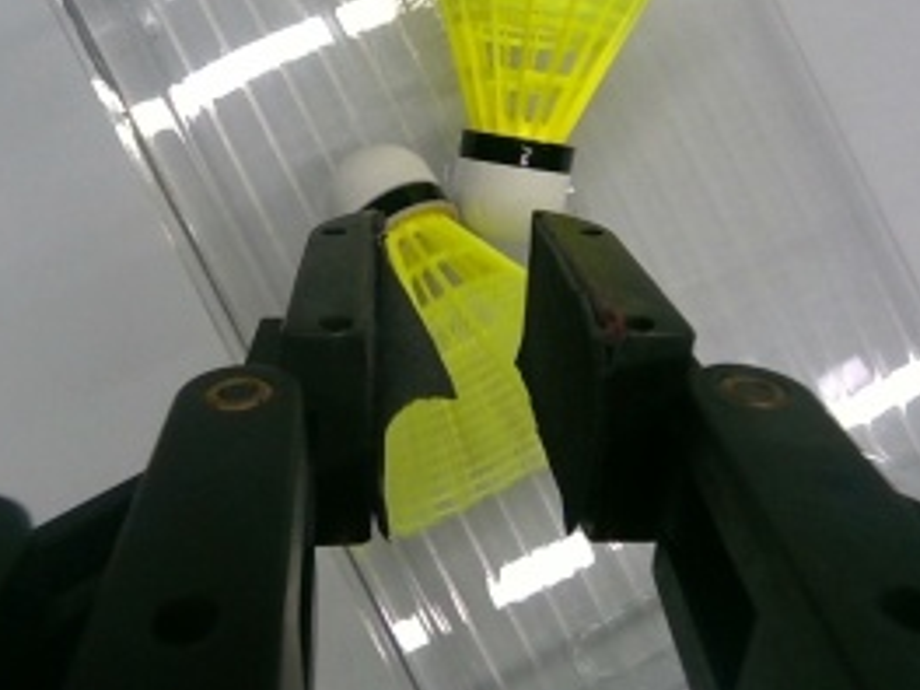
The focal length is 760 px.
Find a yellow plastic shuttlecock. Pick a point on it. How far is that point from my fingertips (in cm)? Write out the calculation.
Where the fingertips would meet: at (450, 293), depth ≈ 10.8 cm
Yellow plastic shuttlecock: at (463, 450), depth ≈ 18.1 cm
Ahead = object depth − fingertip depth = 18.1 − 10.8 = 7.3 cm
Right of the fingertips ≈ 0.6 cm
Down from the fingertips ≈ 3.4 cm
Distance = √(ahead² + right² + down²) = √(7.3² + 0.6² + 3.4²) = 8.1 cm
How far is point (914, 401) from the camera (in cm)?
19.9
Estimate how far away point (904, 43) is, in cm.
20.1
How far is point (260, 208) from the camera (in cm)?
18.9
